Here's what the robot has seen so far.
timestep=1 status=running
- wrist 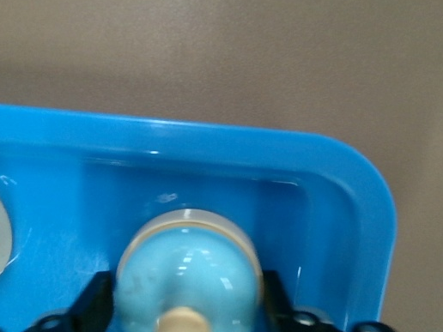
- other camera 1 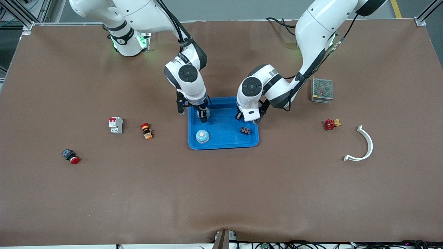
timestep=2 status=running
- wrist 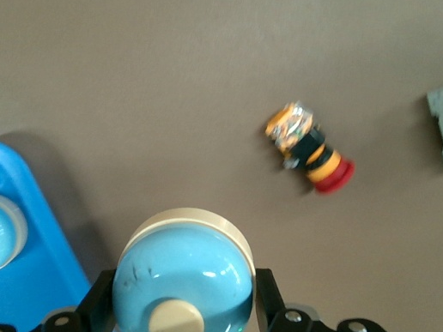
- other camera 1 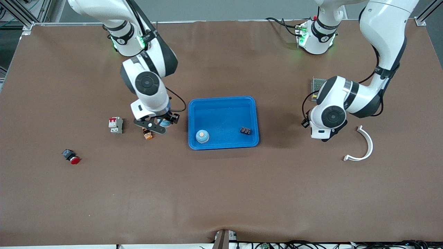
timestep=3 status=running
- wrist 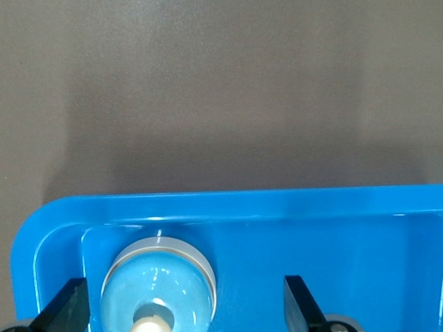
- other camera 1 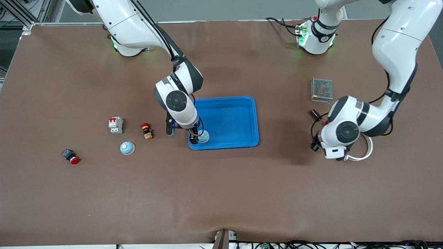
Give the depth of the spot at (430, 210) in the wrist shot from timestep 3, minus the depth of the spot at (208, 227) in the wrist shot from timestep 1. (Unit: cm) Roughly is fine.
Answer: 3 cm.
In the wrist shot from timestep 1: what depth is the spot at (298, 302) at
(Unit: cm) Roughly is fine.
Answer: 16 cm.
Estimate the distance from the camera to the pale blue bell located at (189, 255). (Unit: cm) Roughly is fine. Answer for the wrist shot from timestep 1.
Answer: 12 cm.
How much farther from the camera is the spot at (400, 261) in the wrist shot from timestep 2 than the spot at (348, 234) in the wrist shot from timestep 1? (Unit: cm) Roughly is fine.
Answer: 21 cm.
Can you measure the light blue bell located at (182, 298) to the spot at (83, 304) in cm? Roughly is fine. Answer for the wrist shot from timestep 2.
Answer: 4 cm.
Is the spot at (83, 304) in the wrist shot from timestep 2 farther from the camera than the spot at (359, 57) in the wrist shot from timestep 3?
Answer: Nope.
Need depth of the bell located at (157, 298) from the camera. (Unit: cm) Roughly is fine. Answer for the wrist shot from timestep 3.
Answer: 16 cm.
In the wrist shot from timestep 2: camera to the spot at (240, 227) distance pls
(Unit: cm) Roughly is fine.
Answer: 30 cm.
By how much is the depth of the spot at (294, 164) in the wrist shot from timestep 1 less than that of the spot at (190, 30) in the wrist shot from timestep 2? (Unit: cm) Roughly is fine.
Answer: 15 cm.
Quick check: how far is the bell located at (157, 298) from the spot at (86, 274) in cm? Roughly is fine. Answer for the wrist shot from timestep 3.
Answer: 6 cm.
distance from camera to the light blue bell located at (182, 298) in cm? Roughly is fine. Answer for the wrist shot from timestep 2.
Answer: 12 cm.
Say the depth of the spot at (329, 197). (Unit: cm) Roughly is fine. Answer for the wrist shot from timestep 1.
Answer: 14 cm.
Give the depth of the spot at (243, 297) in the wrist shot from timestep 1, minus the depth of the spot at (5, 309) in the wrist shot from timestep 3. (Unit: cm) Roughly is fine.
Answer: -7 cm.
